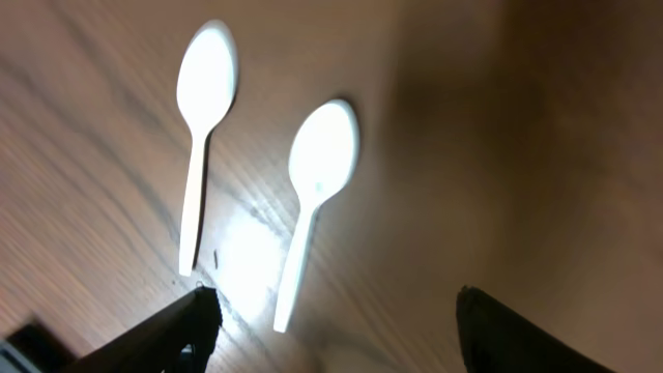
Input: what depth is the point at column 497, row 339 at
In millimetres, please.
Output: 72 mm
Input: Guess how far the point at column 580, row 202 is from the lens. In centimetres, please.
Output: 21.7 cm
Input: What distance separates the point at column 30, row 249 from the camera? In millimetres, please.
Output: 255 mm
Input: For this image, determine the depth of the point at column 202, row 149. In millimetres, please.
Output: 227 mm
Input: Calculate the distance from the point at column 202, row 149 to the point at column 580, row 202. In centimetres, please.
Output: 25.2 cm
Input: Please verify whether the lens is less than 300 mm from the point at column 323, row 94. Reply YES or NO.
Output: YES
